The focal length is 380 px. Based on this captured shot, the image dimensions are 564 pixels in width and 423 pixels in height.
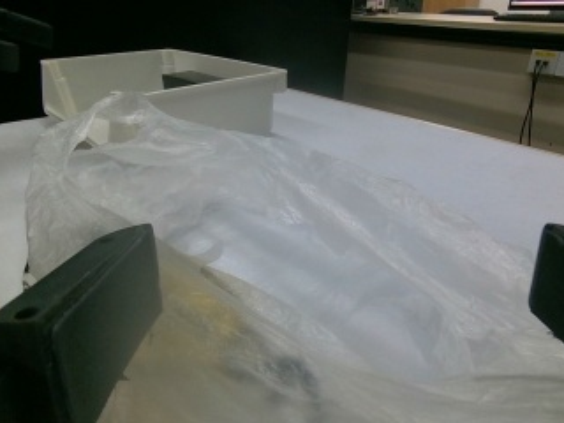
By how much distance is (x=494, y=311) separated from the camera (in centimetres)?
21.5

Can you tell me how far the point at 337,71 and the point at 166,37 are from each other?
0.748 metres

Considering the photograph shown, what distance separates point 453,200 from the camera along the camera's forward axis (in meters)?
0.328

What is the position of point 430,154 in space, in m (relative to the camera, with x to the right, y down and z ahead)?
(0.170, -0.065, 0.423)

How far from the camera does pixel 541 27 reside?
1.141m

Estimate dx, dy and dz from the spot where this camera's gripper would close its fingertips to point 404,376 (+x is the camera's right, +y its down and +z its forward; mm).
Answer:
(44, 73, 73)

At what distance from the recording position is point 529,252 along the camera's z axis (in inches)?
10.04

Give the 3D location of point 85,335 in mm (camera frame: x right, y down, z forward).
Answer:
(-32, 20, 64)

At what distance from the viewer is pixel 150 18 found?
38.57 inches

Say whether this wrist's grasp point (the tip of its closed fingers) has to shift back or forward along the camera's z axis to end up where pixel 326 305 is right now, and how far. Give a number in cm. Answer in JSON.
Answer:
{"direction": "forward", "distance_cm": 11.3}

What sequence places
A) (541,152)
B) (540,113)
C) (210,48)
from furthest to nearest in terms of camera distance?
(540,113) > (210,48) > (541,152)

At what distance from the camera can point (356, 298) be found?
228 mm

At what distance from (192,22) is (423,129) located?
81.3 centimetres

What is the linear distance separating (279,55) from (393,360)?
1274 mm

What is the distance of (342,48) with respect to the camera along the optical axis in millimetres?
1518

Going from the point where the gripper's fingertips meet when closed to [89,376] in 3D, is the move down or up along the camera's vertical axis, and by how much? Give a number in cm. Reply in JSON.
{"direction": "down", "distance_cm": 1.9}

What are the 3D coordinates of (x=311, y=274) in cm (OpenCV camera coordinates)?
(1.9, 4.0, 24.7)

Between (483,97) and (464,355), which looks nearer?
(464,355)

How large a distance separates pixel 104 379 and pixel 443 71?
1.689m

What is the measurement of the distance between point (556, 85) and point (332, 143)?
1203 mm

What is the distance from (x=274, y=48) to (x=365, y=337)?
123.9 centimetres

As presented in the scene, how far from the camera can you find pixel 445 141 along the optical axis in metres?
0.455

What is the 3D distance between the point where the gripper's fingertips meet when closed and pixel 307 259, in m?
0.147

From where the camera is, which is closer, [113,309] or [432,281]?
[113,309]

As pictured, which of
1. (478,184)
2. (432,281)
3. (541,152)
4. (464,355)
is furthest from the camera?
(541,152)

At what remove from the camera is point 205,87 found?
1.276 ft

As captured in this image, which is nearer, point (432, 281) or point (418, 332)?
point (418, 332)
